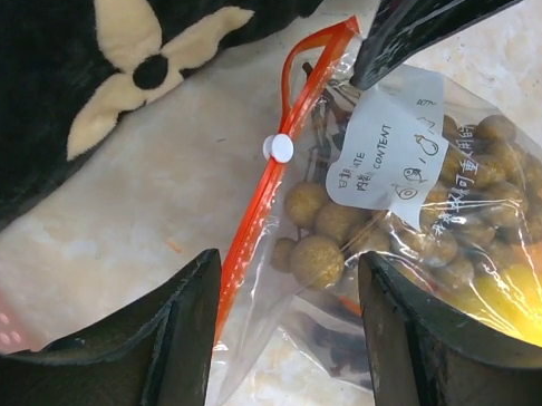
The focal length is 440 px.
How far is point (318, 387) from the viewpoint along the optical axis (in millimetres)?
320

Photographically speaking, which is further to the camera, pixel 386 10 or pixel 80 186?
pixel 80 186

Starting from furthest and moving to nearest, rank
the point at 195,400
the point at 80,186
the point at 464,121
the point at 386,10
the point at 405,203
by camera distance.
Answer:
the point at 80,186 → the point at 464,121 → the point at 405,203 → the point at 386,10 → the point at 195,400

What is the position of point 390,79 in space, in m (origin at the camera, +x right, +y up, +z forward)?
(0.068, 0.070, 0.246)

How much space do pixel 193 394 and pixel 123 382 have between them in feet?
0.161

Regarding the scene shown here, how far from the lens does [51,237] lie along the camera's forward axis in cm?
32.8

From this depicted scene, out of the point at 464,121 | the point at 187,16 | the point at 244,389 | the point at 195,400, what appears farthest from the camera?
the point at 244,389

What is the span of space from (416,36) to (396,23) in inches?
0.83

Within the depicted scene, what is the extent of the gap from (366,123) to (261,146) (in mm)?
140

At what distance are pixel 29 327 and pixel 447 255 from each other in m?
0.287

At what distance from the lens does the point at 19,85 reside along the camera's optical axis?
0.248 m

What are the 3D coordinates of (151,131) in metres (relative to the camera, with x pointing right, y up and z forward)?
(-0.095, 0.057, 0.350)

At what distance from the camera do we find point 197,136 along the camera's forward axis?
1.153 feet

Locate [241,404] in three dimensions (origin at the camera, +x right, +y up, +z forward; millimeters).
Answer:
(-21, -146, 314)

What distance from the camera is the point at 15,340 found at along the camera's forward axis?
0.934 ft

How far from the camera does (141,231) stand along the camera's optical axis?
33.4cm

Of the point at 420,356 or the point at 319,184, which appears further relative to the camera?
the point at 319,184

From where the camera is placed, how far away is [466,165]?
20.9cm

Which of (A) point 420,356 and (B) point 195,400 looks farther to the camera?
(B) point 195,400

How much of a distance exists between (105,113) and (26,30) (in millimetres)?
82

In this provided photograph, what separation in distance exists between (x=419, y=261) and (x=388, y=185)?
38mm

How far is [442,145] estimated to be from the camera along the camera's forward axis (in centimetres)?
21.4

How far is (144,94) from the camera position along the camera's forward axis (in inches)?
12.70
